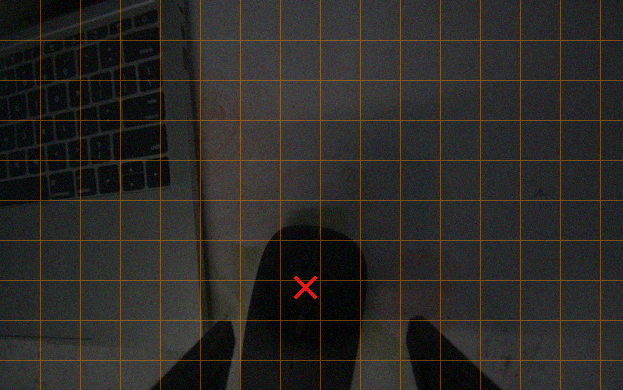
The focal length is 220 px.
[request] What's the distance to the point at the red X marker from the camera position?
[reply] 10.6 cm or so.
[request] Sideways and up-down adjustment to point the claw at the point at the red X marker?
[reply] Shift 0.5 cm to the left and 0.5 cm up.
